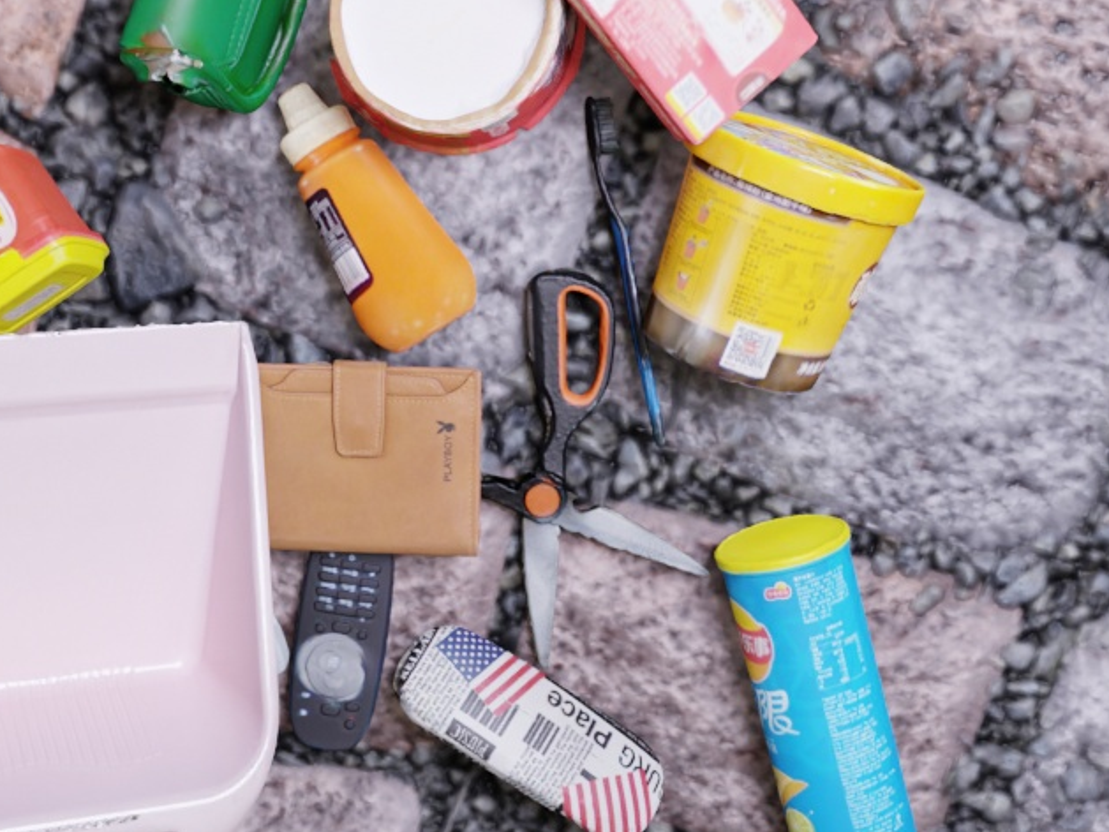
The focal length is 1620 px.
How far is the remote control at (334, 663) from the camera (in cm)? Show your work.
Edges: (350, 553), (325, 750)
Real span parallel to the image plane ≈ 11.4 cm
Apparent span = √((350 - 325)² + (750 - 553)²) = 199 px
Distance from the camera = focal length · real span / apparent span = 1620 · 11.4 / 199 = 92.8 cm
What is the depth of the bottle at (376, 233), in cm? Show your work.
Edges: (281, 94), (439, 330)
Real span parallel to the image plane ≈ 14.9 cm
Apparent span = √((439 - 281)² + (330 - 94)²) = 284 px
Distance from the camera = focal length · real span / apparent span = 1620 · 14.9 / 284 = 85.0 cm
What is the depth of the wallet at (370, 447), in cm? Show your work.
Edges: (263, 457), (480, 457)
Real span parallel to the image plane ≈ 11.8 cm
Apparent span = 480 - 263 = 217 px
Distance from the camera = focal length · real span / apparent span = 1620 · 11.8 / 217 = 88.1 cm
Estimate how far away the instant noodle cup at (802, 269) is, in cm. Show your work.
Edges: (825, 135), (716, 374)
Real span parallel to the image plane ≈ 13.2 cm
Apparent span = √((825 - 716)² + (374 - 135)²) = 263 px
Distance from the camera = focal length · real span / apparent span = 1620 · 13.2 / 263 = 81.3 cm
